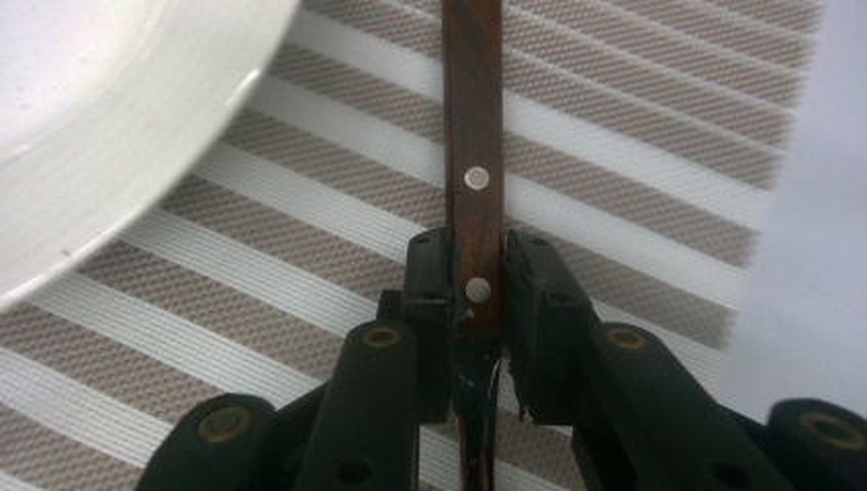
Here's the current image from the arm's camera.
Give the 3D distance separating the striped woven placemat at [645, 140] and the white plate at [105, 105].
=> 13.3 cm.
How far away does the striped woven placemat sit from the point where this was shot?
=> 12.4 cm.
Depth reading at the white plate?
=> 9.5 cm.
